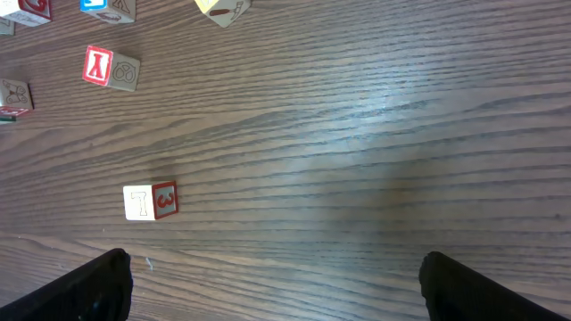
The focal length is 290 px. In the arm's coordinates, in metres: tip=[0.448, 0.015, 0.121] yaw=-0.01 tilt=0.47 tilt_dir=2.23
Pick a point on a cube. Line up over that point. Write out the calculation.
Cube: at (152, 200)
Going straight down, the gripper lands at: (335, 195)
Error right in the image ≈ -0.143 m
Error up in the image ≈ -0.009 m
Image right, in the arm's axes = (cos(yaw), sin(yaw)) = (cos(-0.01), sin(-0.01)) = (1.000, -0.010)
Image up, in the arm's axes = (-sin(yaw), cos(yaw)) = (0.010, 1.000)
Move = error right · image right + error up · image up = -0.143 · (1.000, -0.010) + (-0.009) · (0.010, 1.000) = (-0.143, -0.008) m
New position = tip + move = (0.448, 0.015) + (-0.143, -0.008) = (0.305, 0.007) m
Distance to move = √((-0.143)² + (-0.008)²) = 0.143 m
Lined up already (within 0.02 m)? 0.143 ≥ 0.02, so no
